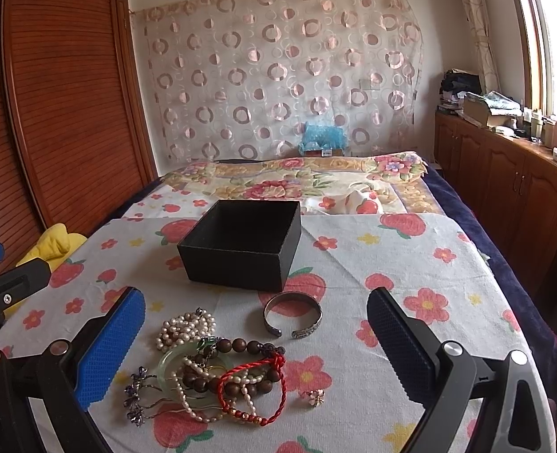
Distance from the surface at (218, 168) to the surface at (468, 229)? Give it in centimetres. Format: JSON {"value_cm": 128.7}
What distance separates the surface at (36, 123) from the camera? Give it in centimetres. Format: JSON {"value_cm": 62.4}
Depth estimate for the surface at (268, 261), please. Give it in centimetres. Format: JSON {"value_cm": 28.9}
Checking: how far is the surface at (87, 147) from my camera right now? Give it in centimetres. Format: JSON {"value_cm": 91.8}
How far away from the viewer does the surface at (218, 168) sit? Give it in centimetres. Format: JSON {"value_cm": 150.5}
How far is the surface at (206, 114) from me, looking through this camera? Give it in centimetres. Format: JSON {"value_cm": 206.9}
Pick the farther one: the surface at (468, 229) or the surface at (198, 28). Format: JSON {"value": "surface at (198, 28)"}
How far off is the surface at (36, 123) from the surface at (206, 114)? Give it in centimetres. Format: JSON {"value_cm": 157.4}
